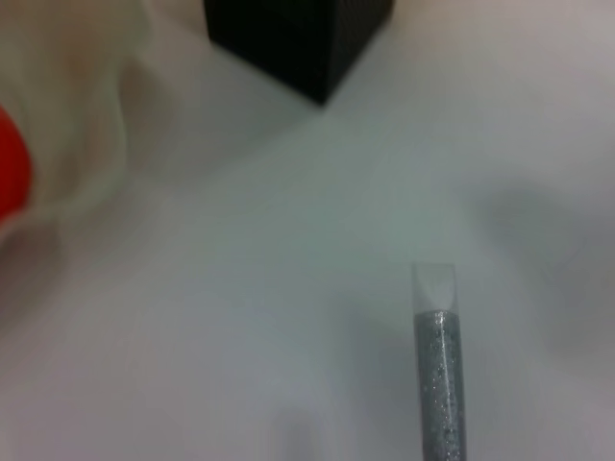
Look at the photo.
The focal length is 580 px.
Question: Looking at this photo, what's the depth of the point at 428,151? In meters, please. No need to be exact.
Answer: 0.28 meters

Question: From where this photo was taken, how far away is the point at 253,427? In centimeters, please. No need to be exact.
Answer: 23 centimeters

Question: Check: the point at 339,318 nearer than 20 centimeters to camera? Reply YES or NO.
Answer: NO

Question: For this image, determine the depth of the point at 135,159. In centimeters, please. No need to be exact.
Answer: 27 centimeters

